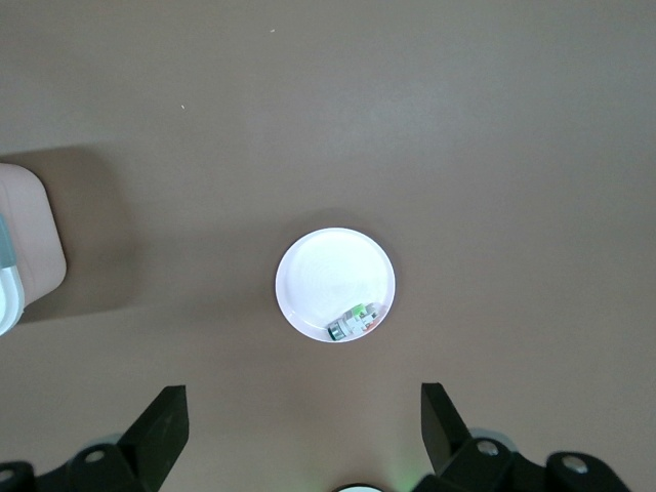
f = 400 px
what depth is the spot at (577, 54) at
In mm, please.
About 564 mm from the camera.
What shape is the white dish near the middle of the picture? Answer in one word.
Round
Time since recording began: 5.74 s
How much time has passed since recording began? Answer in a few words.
5.74 seconds
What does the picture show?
A small, mostly white object with a bit of green lies on a white plate on a plain greyish-brown surface, with a pale rounded container at the left and black gripper fingers at the bottom.
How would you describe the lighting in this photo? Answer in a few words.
Fairly dim, with soft shadows
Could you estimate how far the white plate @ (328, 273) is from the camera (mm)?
That's 622 mm.
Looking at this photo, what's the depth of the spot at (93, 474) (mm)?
I'd say 96 mm.
